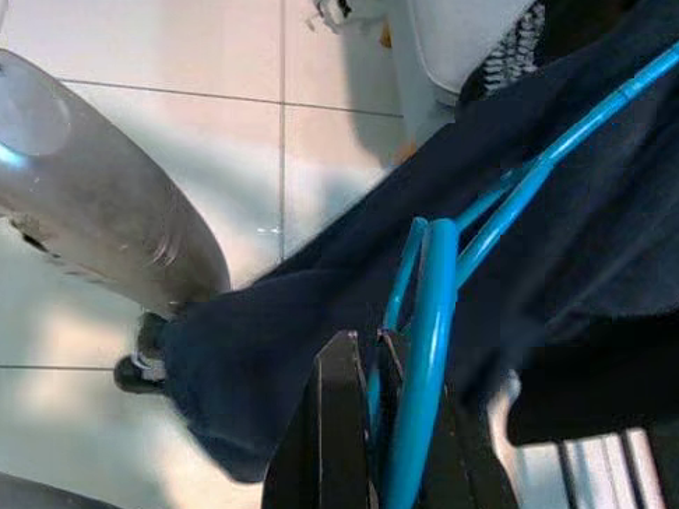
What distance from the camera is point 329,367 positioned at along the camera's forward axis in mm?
89

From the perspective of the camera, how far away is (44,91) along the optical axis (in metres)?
0.305

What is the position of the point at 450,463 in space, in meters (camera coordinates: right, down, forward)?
(0.014, 0.027, 0.073)

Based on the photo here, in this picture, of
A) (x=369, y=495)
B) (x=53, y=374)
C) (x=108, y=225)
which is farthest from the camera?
(x=53, y=374)

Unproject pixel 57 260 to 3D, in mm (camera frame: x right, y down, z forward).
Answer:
(-194, 4, 378)

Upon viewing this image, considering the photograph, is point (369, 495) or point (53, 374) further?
point (53, 374)

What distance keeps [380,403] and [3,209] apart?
0.299 metres

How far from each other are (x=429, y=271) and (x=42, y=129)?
0.290 m

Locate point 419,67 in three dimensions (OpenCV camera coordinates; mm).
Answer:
(125, -292, 892)

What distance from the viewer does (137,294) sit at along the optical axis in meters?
0.430

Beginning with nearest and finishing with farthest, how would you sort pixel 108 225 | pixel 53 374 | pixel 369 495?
1. pixel 369 495
2. pixel 108 225
3. pixel 53 374

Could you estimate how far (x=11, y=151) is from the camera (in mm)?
284

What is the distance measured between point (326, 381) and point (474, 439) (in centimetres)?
2.3

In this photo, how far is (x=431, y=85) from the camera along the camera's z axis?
859 mm

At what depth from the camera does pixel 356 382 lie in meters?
0.085

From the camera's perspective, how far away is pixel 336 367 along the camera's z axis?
0.089m

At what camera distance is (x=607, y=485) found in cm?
89.5

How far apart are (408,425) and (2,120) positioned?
0.962 feet

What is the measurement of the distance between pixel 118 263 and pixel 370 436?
345mm

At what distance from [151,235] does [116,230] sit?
29 millimetres

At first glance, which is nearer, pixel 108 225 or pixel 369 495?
pixel 369 495

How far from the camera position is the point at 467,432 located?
7.8 centimetres
